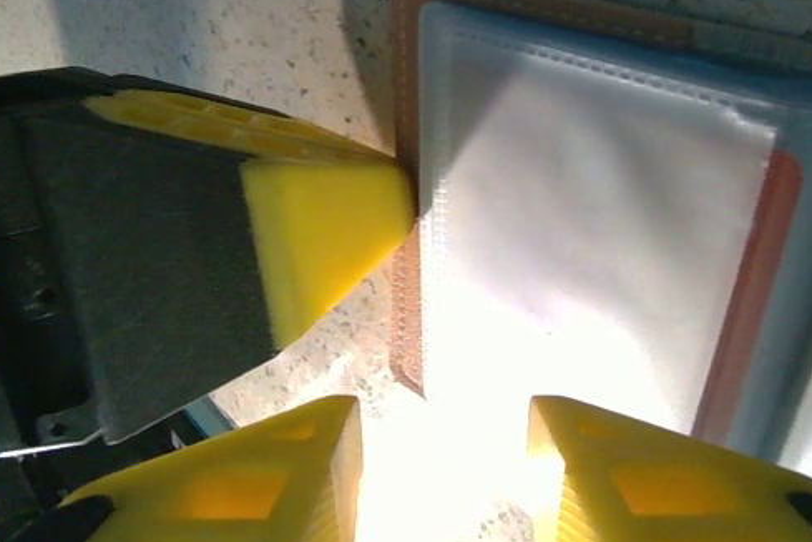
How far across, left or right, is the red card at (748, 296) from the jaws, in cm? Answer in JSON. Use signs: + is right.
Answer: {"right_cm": 3.8}
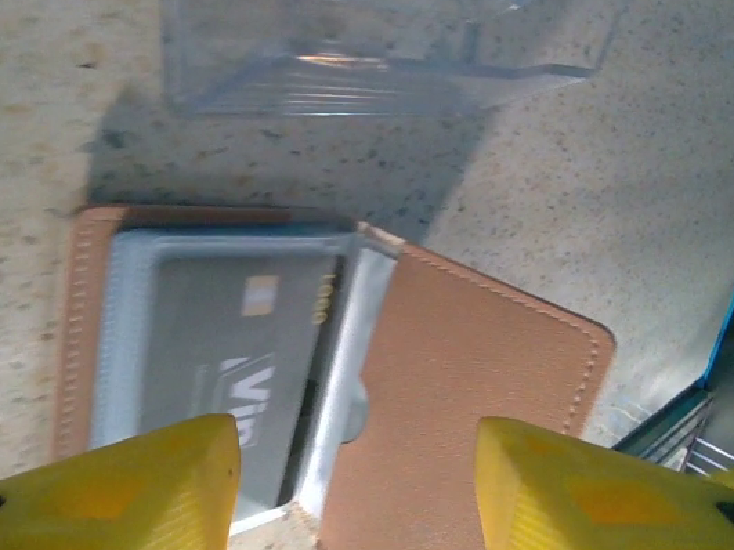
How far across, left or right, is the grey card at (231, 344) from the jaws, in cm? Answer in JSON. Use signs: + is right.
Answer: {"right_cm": -3.6}
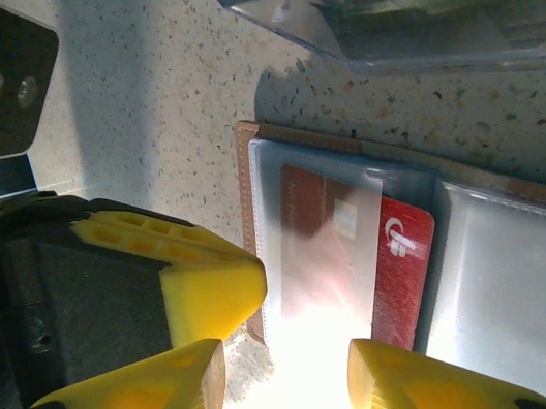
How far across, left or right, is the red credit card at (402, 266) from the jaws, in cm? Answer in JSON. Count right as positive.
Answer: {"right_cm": 3.1}
